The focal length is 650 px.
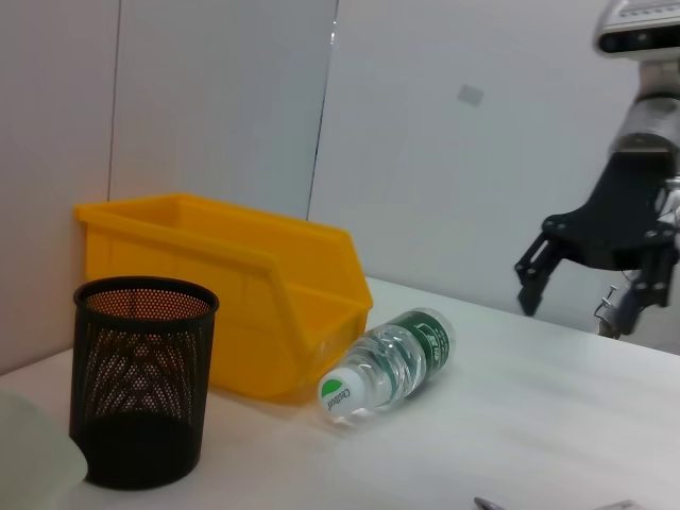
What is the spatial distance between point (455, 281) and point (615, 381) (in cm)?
26.7

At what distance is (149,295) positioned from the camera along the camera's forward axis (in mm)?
423

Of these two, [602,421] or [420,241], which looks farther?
[420,241]

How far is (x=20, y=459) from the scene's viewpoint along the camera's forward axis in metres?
0.32

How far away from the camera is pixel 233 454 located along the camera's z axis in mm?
424

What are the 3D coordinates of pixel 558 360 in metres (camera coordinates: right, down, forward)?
(0.237, 0.109, 0.684)

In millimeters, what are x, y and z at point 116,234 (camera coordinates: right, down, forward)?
(-169, -18, 510)

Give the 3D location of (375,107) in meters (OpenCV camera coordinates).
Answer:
(0.057, -0.200, 0.864)

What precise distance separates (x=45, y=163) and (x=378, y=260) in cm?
51.2

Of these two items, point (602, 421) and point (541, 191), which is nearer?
point (602, 421)

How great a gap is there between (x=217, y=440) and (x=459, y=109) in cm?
55.3

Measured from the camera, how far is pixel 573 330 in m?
0.80

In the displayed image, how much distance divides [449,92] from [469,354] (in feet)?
1.15

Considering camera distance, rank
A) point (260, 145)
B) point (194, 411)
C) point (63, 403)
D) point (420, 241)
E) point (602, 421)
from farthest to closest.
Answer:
point (420, 241) → point (260, 145) → point (602, 421) → point (63, 403) → point (194, 411)

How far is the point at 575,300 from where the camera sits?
82.3 centimetres

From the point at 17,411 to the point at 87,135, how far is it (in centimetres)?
24.9

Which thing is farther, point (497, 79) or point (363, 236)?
point (363, 236)

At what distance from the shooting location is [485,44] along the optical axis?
0.80 meters

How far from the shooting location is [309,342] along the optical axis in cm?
46.8

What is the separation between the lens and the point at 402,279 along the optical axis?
898mm

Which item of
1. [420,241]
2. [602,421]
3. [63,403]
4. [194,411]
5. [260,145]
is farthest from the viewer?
[420,241]

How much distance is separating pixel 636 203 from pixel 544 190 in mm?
408

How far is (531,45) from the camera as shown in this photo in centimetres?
78.2
